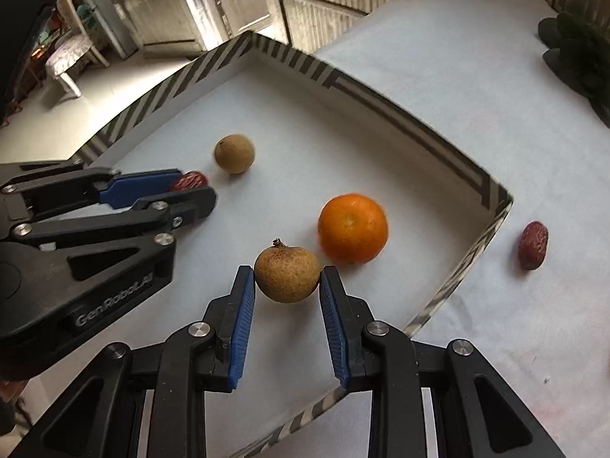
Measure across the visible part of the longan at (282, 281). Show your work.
Real span ~ 2.5 cm
Endpoints: (276, 302), (295, 246)
Span in pixels = sqrt((295 - 276)**2 + (302 - 246)**2) = 59 px
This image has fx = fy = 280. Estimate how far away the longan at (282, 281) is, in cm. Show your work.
Depth = focal length * real span / span in pixels = 280 * 2.5 / 59 = 11.9 cm
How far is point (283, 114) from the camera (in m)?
0.192
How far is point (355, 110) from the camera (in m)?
0.164
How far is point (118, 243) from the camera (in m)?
0.084
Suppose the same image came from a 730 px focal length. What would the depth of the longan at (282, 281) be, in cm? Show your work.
Depth = focal length * real span / span in pixels = 730 * 2.5 / 59 = 30.9 cm
